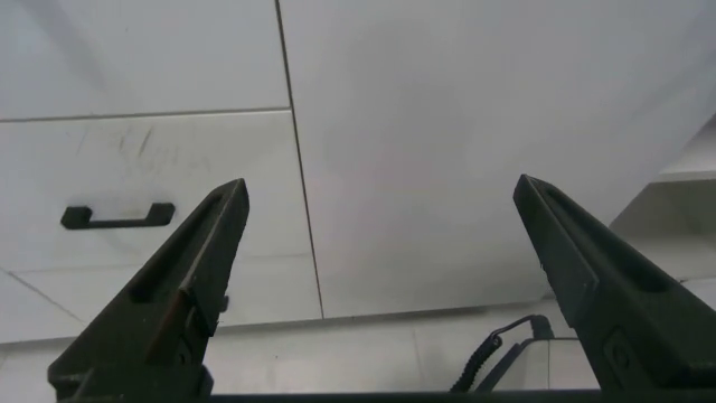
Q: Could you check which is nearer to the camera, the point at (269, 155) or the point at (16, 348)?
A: The point at (269, 155)
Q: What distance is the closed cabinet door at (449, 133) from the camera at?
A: 322 mm
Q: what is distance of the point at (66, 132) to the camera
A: 283 mm
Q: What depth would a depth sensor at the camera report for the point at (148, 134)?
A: 292 mm
